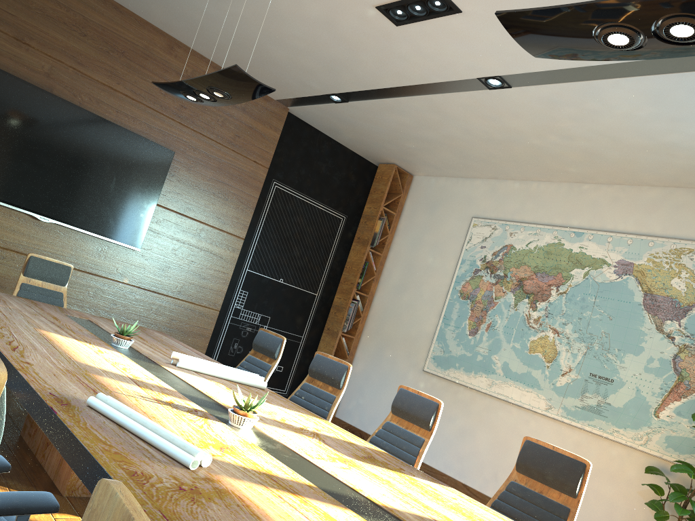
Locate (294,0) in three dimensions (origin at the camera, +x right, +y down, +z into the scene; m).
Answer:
(-0.43, -2.31, 4.82)

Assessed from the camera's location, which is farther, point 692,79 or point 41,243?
point 41,243

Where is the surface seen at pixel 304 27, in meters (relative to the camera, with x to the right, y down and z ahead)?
(-0.37, -2.27, 5.22)

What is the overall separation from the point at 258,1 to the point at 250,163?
2.50 meters

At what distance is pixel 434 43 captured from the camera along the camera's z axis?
4770mm

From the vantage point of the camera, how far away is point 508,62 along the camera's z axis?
467 cm

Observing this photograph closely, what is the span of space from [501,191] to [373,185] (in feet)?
6.15

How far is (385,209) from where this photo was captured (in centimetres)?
842

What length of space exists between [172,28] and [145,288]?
2776 millimetres

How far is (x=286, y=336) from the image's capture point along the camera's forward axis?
824cm

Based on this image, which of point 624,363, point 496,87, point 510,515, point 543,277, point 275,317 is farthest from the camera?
point 275,317

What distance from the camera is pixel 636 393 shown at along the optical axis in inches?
225

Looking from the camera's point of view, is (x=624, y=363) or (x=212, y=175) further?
(x=212, y=175)

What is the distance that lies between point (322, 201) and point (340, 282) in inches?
45.4

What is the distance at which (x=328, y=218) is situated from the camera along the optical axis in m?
8.38

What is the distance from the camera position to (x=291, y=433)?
2.93 m

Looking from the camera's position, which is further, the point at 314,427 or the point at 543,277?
the point at 543,277

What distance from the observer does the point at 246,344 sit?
785 centimetres

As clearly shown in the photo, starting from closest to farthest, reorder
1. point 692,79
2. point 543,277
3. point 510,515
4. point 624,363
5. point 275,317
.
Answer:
point 510,515 < point 692,79 < point 624,363 < point 543,277 < point 275,317

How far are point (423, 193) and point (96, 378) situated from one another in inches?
251

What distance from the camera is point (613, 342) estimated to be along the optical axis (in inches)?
236

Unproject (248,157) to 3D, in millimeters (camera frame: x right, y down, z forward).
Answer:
(-1203, -1589, 7275)

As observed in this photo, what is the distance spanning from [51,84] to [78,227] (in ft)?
4.54
